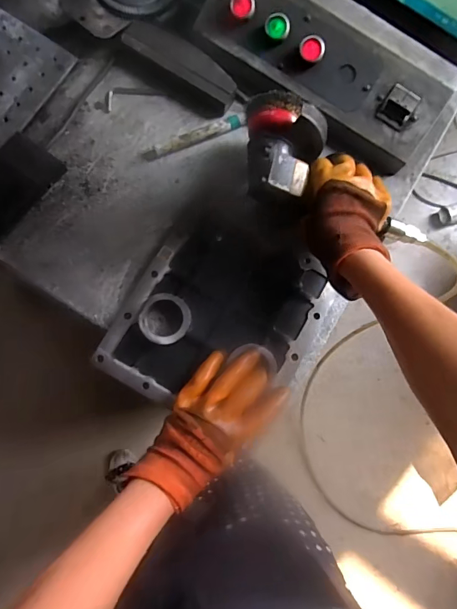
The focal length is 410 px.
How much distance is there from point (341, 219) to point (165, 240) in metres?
0.209

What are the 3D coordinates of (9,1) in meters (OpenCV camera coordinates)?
(-0.284, -0.392, 0.532)

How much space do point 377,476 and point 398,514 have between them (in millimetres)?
182

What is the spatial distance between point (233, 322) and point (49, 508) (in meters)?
1.604

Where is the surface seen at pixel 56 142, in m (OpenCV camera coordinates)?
(-0.212, -0.200, 0.509)

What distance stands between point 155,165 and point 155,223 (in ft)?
0.248

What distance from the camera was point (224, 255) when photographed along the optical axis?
498mm

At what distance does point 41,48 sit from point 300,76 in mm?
331

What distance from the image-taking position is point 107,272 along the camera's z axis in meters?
0.495

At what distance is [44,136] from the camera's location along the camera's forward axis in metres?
0.510

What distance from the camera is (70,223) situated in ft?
1.634

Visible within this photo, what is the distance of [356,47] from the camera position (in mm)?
494

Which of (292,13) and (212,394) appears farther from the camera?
(292,13)

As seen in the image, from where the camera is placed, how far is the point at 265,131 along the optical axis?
0.471 meters

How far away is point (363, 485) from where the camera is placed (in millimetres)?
1203

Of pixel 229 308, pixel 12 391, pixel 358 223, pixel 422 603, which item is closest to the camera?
pixel 358 223

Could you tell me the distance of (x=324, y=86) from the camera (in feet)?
1.667

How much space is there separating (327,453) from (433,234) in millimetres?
803

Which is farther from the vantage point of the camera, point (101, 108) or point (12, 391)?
point (12, 391)

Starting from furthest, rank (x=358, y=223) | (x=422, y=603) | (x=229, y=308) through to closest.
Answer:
(x=422, y=603)
(x=229, y=308)
(x=358, y=223)

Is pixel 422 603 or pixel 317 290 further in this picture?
pixel 422 603

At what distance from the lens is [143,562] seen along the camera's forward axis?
34.9cm

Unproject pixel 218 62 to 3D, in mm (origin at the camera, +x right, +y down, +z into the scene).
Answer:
(-12, -302, 513)
